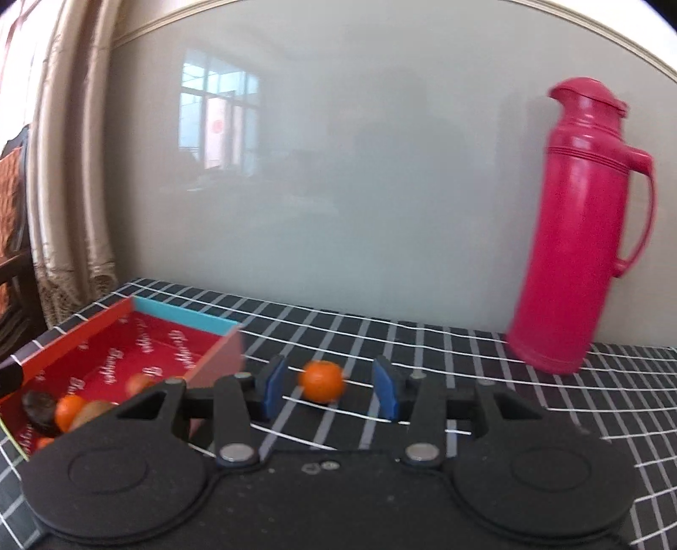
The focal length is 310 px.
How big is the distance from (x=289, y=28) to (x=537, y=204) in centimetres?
47.0

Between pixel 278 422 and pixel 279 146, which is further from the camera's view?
pixel 279 146

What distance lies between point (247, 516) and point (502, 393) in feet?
0.242

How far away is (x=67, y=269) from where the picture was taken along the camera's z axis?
0.483 metres

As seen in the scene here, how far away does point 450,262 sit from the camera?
44.4 cm

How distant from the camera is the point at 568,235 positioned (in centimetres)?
29.8

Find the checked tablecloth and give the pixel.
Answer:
(487, 381)

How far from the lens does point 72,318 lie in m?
0.372

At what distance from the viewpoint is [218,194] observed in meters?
0.498

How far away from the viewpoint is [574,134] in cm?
25.7

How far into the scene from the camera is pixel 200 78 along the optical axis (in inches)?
16.91

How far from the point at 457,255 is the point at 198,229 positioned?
17.36 inches

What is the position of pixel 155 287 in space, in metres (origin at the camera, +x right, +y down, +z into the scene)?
(-0.320, -0.001, 0.510)

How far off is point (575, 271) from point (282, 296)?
0.447 meters

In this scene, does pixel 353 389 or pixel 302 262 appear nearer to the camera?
pixel 353 389

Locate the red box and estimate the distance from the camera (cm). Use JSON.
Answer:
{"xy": [106, 338], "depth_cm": 30.3}

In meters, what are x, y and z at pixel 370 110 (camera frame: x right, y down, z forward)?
(0.055, -0.254, 0.397)

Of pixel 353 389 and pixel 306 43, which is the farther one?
pixel 306 43

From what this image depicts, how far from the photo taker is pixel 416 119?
0.387m
